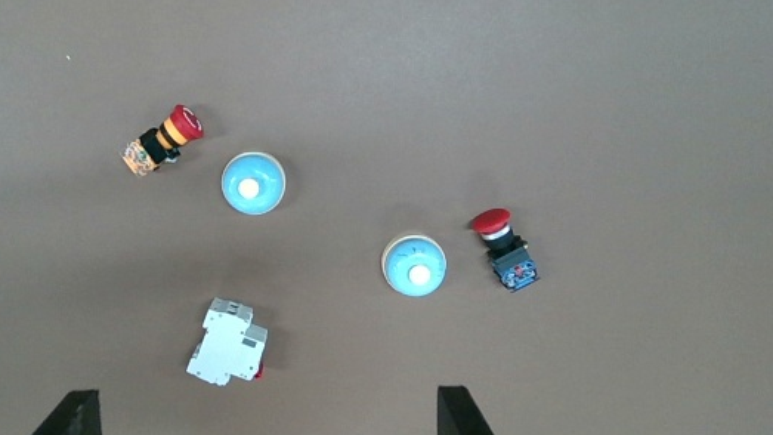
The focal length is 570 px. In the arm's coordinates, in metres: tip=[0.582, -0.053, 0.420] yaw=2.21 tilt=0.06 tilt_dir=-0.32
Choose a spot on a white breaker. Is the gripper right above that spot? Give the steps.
White breaker: at (228, 344)
Spot straight below the gripper: (312, 185)
Offset right in the picture ~ -0.086 m
Offset up in the picture ~ -0.156 m
Picture right, in the arm's axes = (cos(yaw), sin(yaw)) = (cos(2.21), sin(2.21)) = (-0.597, 0.803)
Picture up, in the arm's axes = (-sin(yaw), cos(yaw)) = (-0.803, -0.597)
Move = offset right * picture right + offset up * picture up = -0.086 * (-0.597, 0.803) + (-0.156) * (-0.803, -0.597) = (0.177, 0.024) m
New position = tip + move = (0.582, -0.053) + (0.177, 0.024) = (0.759, -0.029) m
Length of the move = sqrt(0.177**2 + 0.024**2) = 0.179 m
Lined up (within 0.02 m)? 0.179 >= 0.02, so no
